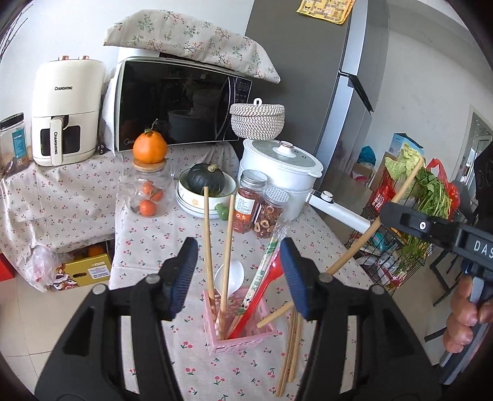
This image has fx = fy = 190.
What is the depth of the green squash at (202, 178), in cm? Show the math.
Physical size ≈ 9.6 cm
Endpoints: (187, 177), (225, 182)
Size in the image = √((225 − 187)² + (182 − 177)²) = 38 px
Distance = focal length × physical size / size in the image = 190 × 9.6 / 38 = 48.0 cm
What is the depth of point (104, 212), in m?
0.484
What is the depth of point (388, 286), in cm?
43.9
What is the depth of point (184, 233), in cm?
41.2
